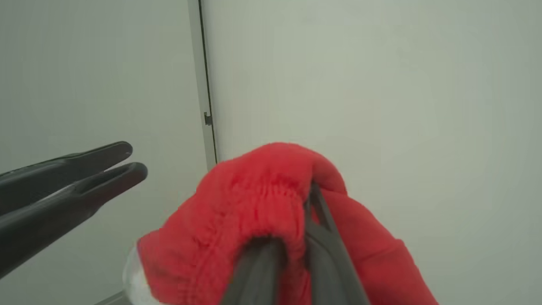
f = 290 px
Q1. Depth of the spot at (97, 74) from the viewer, in centimeters? Roughly is fine.
A1. Somewhere near 66 centimeters.

Q2. What's the distance from my viewpoint to the spot at (111, 192), in centimeters? Roughly is fine.
A2. Roughly 18 centimeters.

Q3. Which lies at the greater depth: the spot at (422, 256) or the spot at (20, 185)?
A3. It's the spot at (422, 256).

Q4. Please estimate how far the spot at (20, 185) lies from the spot at (111, 192). Answer in centimeters. Roughly is fine.
A4. Around 4 centimeters.

Q5. How far off is the spot at (532, 290) from whoever took this picture, in centimeters? Roughly is fine.
A5. Looks like 33 centimeters.

Q6. Give me the range from the camera to the spot at (131, 172). Answer in centimeters. Roughly is fine.
A6. 20 centimeters from the camera.

Q7. Check: the spot at (410, 93) nearer than 70 centimeters to camera?
A7. yes

